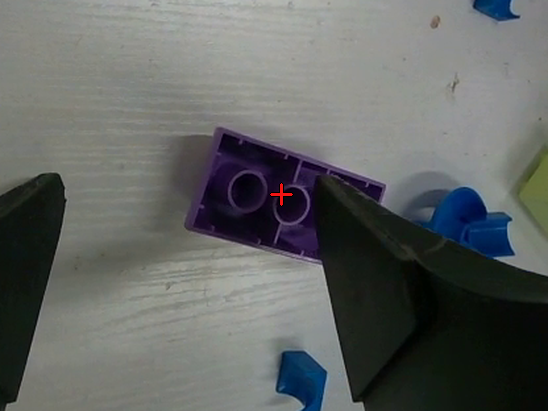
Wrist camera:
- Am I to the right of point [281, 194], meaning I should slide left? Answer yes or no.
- no
